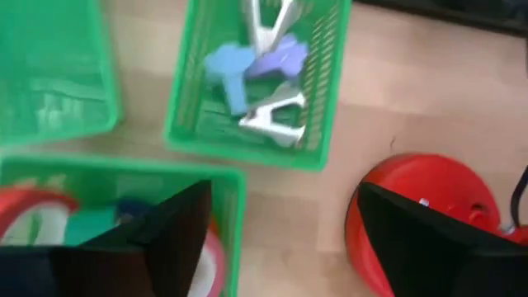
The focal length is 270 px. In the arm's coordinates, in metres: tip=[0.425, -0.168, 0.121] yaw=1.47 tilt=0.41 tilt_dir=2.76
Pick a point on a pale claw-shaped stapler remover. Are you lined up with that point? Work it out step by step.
Pale claw-shaped stapler remover: at (286, 96)
Where the gripper would land: (257, 174)
Error right in the picture ≈ 0.023 m
Error up in the picture ≈ 0.068 m
Picture right, in the arm's axes = (cos(yaw), sin(yaw)) = (cos(1.47), sin(1.47)) = (0.101, 0.995)
Picture up, in the arm's axes = (-sin(yaw), cos(yaw)) = (-0.995, 0.101)
Move = error right × picture right + error up × picture up = 0.023 × (0.101, 0.995) + 0.068 × (-0.995, 0.101) = (-0.065, 0.030) m
Target = tip + move = (0.425, -0.168) + (-0.065, 0.030) = (0.360, -0.138) m
Length of the move = √((-0.065)² + 0.030²) = 0.072 m
Lined up (within 0.02 m)? 0.072 ≥ 0.02, so no
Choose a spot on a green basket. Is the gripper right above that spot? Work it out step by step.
Green basket: at (204, 132)
Where the gripper would land: (257, 174)
Error right in the picture ≈ -0.047 m
Error up in the picture ≈ 0.036 m
Picture right, in the arm's axes = (cos(yaw), sin(yaw)) = (cos(1.47), sin(1.47)) = (0.101, 0.995)
Picture up, in the arm's axes = (-sin(yaw), cos(yaw)) = (-0.995, 0.101)
Move = error right × picture right + error up × picture up = -0.047 × (0.101, 0.995) + 0.036 × (-0.995, 0.101) = (-0.041, -0.043) m
Target = tip + move = (0.425, -0.168) + (-0.041, -0.043) = (0.384, -0.211) m
Length of the move = √((-0.041)² + (-0.043)²) = 0.059 m
Lined up (within 0.02 m)? 0.059 ≥ 0.02, so no
